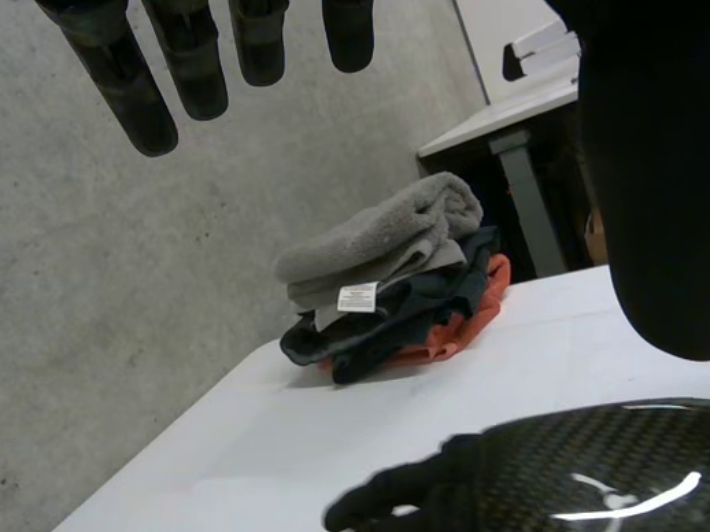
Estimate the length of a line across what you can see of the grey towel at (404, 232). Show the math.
Actual size ≈ 24.7 cm
Edges: (288, 294), (473, 197)
Size in pixels = √((473 - 288)² + (294 - 197)²) = 209 px
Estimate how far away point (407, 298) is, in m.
0.545
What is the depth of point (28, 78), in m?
0.685
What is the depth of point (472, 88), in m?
2.501
